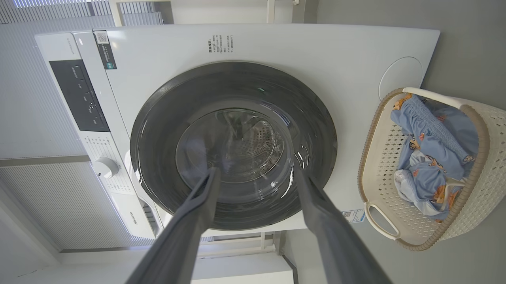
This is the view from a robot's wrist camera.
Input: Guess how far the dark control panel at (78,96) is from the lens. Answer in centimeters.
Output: 37.0 cm
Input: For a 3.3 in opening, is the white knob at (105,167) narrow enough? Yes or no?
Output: Yes
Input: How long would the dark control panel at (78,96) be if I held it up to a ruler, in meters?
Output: 0.143 m
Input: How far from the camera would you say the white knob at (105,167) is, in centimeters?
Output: 44.6 cm
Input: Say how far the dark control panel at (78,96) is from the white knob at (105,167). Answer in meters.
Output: 0.167 m
